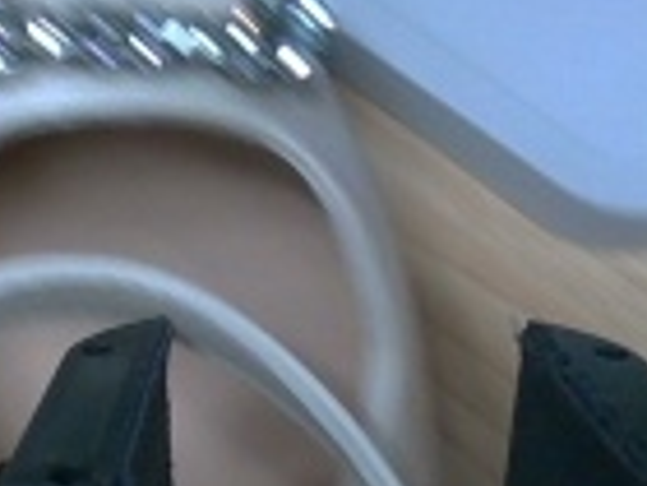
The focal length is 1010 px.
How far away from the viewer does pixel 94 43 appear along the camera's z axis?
13.8 centimetres

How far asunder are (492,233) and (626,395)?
9.2cm

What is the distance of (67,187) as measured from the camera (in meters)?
0.163

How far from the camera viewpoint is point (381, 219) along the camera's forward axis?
16.8 cm

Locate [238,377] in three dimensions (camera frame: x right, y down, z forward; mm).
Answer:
(-14, 21, 158)

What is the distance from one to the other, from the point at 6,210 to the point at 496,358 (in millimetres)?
84

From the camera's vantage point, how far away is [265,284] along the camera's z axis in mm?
161

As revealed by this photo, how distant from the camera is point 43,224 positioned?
0.535 feet

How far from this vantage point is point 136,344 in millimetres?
96

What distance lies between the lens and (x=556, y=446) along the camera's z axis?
91 millimetres

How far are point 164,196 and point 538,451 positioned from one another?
8.6 centimetres

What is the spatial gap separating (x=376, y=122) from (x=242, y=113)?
0.055m

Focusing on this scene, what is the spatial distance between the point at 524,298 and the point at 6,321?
0.280ft

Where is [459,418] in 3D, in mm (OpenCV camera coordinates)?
(22, 28, 161)

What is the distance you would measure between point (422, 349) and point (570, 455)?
7.6 centimetres

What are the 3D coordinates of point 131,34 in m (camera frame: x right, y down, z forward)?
(-0.026, -0.028, 0.139)

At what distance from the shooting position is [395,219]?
7.00 inches

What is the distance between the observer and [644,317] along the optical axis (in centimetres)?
17.2
